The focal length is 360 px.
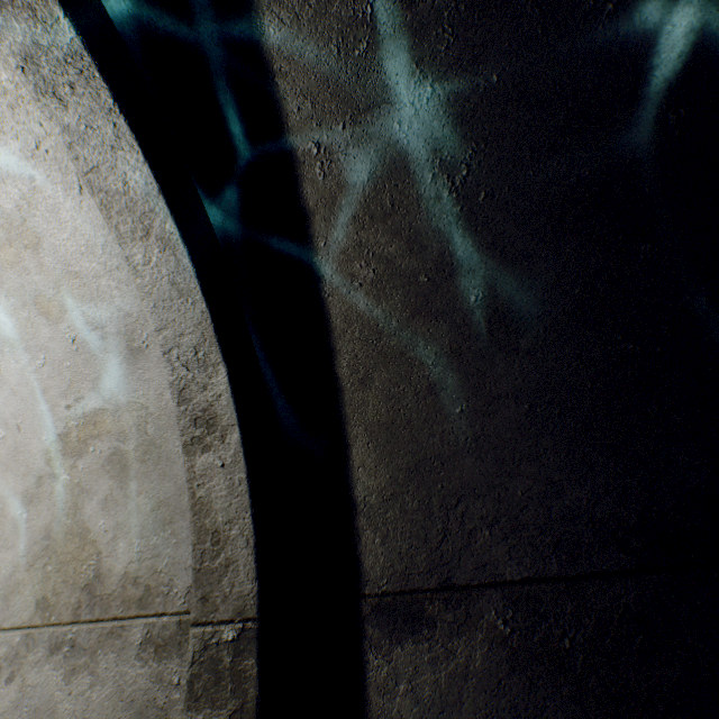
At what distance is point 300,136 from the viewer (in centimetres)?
129

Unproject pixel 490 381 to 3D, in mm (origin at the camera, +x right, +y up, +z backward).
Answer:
(463, -77, -1271)

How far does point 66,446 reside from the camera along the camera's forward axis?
1.80m

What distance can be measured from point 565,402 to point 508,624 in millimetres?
708

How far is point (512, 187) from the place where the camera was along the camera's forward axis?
1.22m

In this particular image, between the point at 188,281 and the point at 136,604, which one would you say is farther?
the point at 136,604

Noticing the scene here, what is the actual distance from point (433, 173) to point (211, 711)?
185cm

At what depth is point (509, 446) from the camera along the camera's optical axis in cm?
123

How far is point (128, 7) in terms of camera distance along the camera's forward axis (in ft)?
3.85

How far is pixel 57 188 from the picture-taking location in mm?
1489

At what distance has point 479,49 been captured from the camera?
1.13m

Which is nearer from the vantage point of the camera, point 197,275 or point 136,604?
point 197,275

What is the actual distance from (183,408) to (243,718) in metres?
0.97

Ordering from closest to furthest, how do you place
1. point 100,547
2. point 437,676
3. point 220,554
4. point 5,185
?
point 437,676
point 220,554
point 5,185
point 100,547

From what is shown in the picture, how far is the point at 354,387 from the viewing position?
55.6 inches

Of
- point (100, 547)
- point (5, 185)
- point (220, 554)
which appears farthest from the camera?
point (100, 547)

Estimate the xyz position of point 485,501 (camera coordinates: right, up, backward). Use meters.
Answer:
(0.43, -0.48, -1.22)

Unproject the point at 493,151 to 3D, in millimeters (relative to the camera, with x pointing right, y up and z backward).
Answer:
(450, 699, -1206)

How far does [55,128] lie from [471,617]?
2.07m

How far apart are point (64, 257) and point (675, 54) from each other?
236 cm

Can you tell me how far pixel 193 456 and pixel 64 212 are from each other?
1.19 meters

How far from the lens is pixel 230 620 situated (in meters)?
1.16

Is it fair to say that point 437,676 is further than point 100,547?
No
